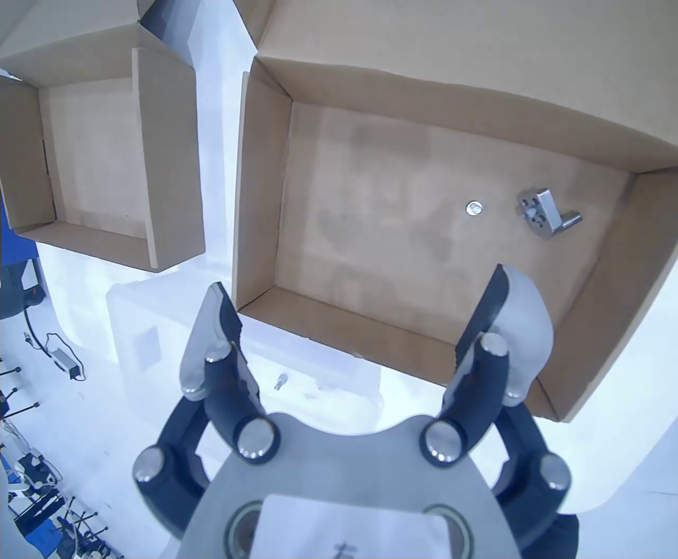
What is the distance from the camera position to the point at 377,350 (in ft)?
0.798

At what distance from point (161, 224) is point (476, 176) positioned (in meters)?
0.311

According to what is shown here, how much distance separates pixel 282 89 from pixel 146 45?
0.127 meters

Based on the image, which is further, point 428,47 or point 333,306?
point 333,306

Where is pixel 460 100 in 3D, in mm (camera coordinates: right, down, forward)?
(76, -115, 170)

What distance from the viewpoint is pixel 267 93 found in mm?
198

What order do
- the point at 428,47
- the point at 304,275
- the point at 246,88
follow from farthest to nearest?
1. the point at 304,275
2. the point at 246,88
3. the point at 428,47

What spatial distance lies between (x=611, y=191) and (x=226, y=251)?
38.6 cm

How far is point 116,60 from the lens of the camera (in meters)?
0.243

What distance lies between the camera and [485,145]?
21.4 cm

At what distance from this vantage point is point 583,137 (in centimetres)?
16.9

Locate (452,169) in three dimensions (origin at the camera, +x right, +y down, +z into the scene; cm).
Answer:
(9.2, -8.8, 22.5)

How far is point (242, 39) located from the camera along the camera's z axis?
23.4cm

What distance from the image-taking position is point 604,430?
0.871ft

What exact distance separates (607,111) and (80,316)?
29.56 inches

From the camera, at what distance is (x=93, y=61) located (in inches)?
9.62

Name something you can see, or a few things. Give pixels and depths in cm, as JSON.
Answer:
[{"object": "small bolt", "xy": [280, 380], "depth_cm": 35.4}]

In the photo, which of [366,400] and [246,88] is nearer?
[246,88]
